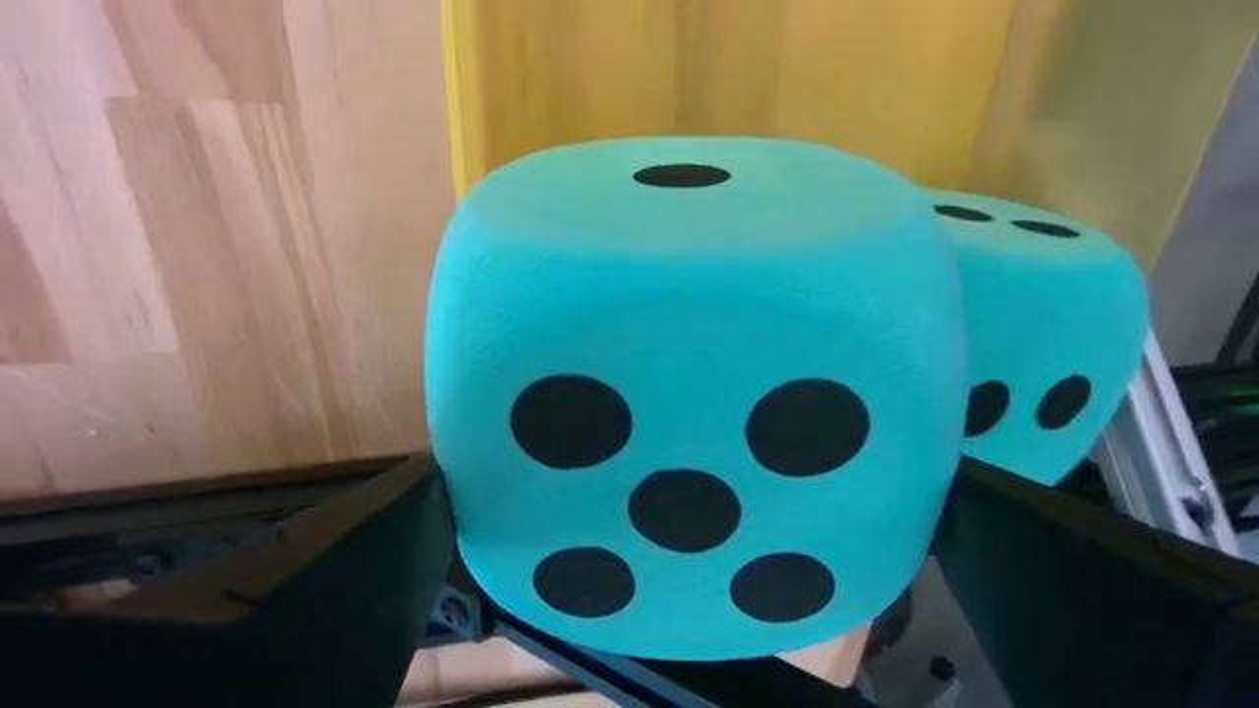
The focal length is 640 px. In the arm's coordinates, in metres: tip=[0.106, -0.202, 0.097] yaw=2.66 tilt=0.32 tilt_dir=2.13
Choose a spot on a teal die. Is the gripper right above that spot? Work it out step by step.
Teal die: pixel (689, 396)
Spot straight below the gripper: (693, 470)
Error right in the picture: about -0.007 m
Error up in the picture: about 0.024 m
Picture right, in the arm's axes = (cos(yaw), sin(yaw)) = (cos(2.66), sin(2.66)) = (-0.886, 0.463)
Picture up, in the arm's axes = (-sin(yaw), cos(yaw)) = (-0.463, -0.886)
Move = error right * picture right + error up * picture up = -0.007 * (-0.886, 0.463) + 0.024 * (-0.463, -0.886) = (-0.005, -0.025) m
Goal = tip + move = (0.106, -0.202) + (-0.005, -0.025) = (0.101, -0.227) m
Length of the move = sqrt((-0.005)^2 + (-0.025)^2) = 0.025 m
Lined up (within 0.02 m)? 0.025 >= 0.02, so no
